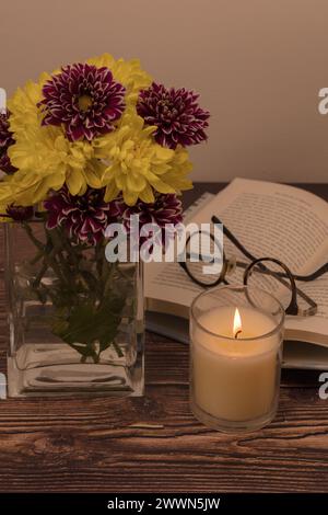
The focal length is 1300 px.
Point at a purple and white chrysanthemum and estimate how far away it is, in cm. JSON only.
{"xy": [83, 101], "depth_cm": 107.9}
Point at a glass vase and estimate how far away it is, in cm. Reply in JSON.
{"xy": [70, 317], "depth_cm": 118.4}
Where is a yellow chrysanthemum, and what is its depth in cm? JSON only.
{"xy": [140, 163], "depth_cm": 107.2}
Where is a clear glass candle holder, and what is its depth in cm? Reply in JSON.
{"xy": [235, 357], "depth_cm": 117.3}
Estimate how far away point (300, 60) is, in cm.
160.2
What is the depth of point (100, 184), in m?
1.087
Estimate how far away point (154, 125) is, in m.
1.103
